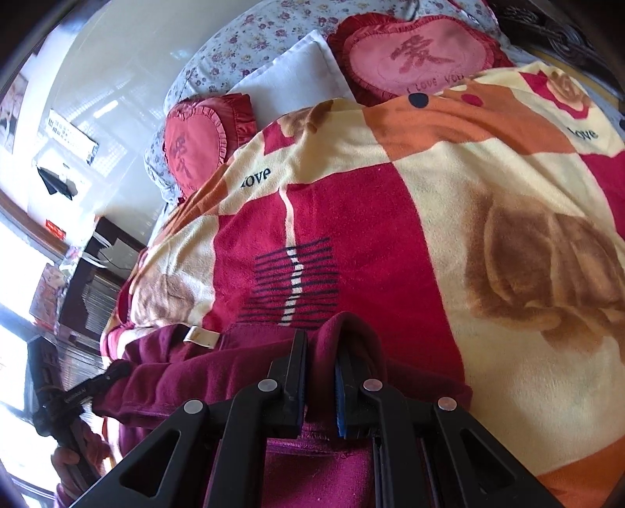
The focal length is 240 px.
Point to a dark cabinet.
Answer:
(90, 281)

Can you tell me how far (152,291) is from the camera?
1.126 feet

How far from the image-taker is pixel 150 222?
138.5cm

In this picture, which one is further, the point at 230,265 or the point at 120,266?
the point at 120,266

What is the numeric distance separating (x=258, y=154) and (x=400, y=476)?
0.388 meters

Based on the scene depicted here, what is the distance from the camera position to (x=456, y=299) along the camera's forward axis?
150 millimetres

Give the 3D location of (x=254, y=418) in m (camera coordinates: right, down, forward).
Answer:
(-0.018, 0.042, 0.062)

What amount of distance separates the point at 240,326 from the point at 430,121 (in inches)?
11.64

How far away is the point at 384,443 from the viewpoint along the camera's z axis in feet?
0.171

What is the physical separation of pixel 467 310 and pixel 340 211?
144 mm

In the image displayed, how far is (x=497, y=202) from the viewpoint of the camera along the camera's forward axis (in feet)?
0.487

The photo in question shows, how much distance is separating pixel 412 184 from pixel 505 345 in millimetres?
153

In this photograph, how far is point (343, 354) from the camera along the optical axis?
0.319 ft

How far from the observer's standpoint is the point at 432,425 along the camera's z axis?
0.061 metres

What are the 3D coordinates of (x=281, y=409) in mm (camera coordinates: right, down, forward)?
(-11, 43, 71)

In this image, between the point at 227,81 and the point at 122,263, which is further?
the point at 122,263

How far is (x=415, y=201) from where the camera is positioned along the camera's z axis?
183 mm

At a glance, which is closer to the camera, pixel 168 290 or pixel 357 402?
pixel 357 402
